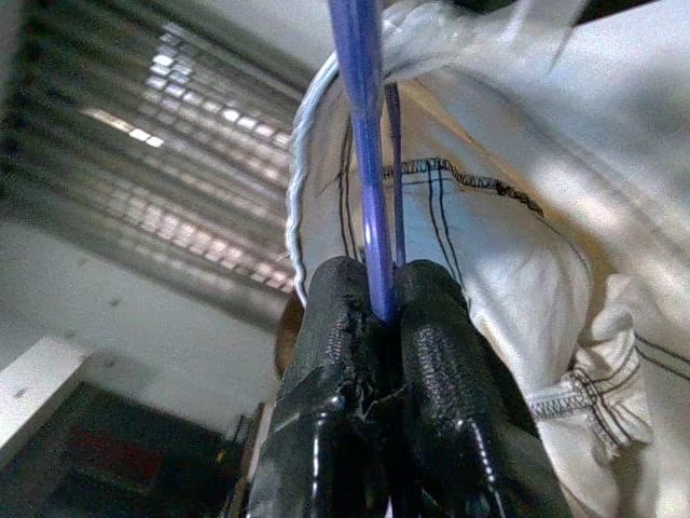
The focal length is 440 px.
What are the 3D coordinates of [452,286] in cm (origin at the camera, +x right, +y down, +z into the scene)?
(2.0, 0.6, 8.2)

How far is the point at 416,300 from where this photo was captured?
76 millimetres

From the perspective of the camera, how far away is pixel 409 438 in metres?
0.06

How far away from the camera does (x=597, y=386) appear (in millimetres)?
239

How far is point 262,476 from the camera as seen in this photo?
0.06m

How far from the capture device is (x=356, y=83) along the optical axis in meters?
0.07

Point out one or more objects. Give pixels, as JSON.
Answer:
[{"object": "thin purple plastic hanger", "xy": [361, 141]}]

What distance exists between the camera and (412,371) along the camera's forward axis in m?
0.07

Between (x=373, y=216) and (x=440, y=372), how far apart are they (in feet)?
0.10

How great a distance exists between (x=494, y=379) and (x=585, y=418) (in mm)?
219

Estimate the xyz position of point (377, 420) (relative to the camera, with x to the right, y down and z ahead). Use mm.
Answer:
(4, 23, 60)

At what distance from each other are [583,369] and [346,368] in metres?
0.23

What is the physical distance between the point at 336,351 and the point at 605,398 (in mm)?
230

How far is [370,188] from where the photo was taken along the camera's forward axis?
0.08 m

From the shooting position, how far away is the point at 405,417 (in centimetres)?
6.4
